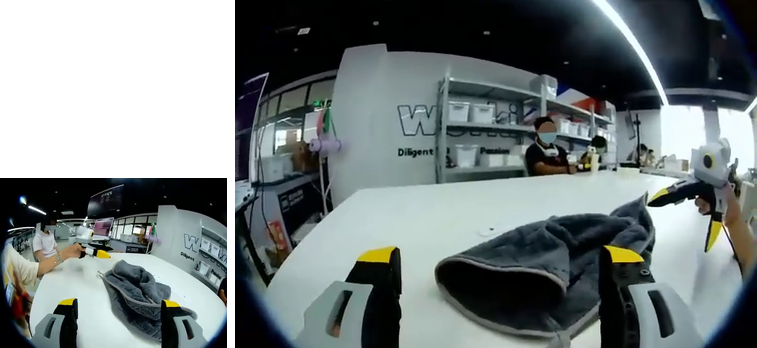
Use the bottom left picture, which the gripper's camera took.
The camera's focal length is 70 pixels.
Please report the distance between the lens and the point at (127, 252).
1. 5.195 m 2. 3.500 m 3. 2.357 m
3
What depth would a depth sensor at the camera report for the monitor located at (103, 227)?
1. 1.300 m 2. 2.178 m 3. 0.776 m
3
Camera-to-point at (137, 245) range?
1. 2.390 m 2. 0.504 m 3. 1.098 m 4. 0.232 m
1
